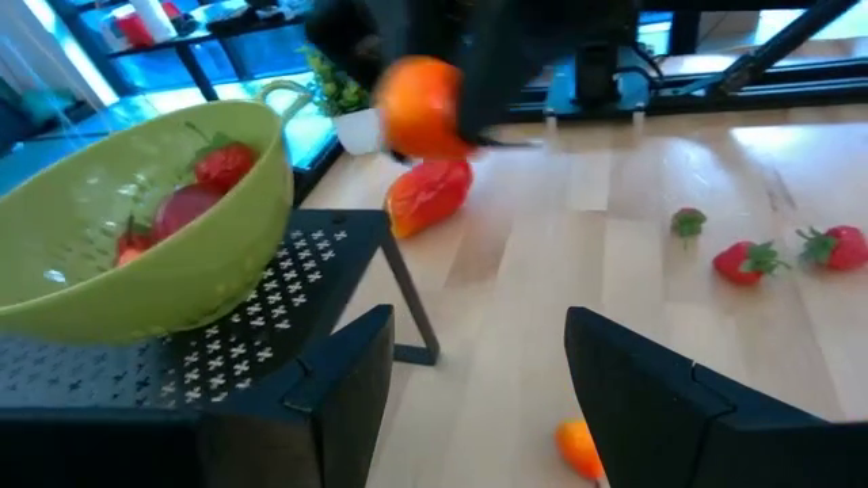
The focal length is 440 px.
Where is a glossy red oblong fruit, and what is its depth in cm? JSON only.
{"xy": [194, 198], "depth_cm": 21.1}
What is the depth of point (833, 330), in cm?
30.1
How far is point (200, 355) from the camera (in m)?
0.21
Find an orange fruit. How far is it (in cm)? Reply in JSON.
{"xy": [417, 88], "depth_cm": 12.8}
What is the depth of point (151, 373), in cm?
20.7
